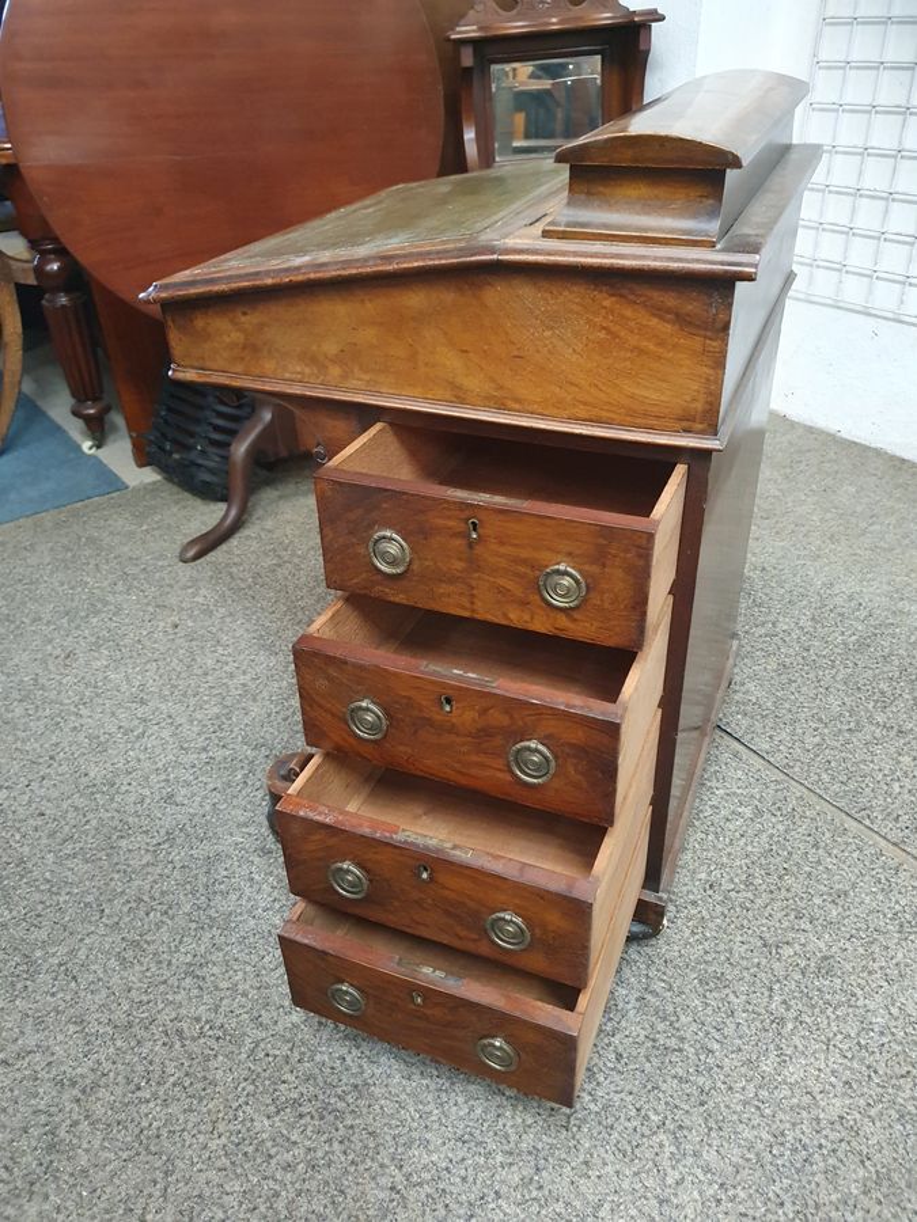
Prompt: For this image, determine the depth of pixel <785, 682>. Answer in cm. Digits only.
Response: 190

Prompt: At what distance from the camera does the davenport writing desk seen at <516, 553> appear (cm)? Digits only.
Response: 120

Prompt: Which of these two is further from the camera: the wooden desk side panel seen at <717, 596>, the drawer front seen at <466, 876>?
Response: wooden desk side panel

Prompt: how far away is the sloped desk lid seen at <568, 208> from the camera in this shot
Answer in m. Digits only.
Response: 1.20

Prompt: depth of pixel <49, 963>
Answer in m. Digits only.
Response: 1.52

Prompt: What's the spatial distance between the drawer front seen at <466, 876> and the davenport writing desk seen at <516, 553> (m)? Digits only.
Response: 0.28

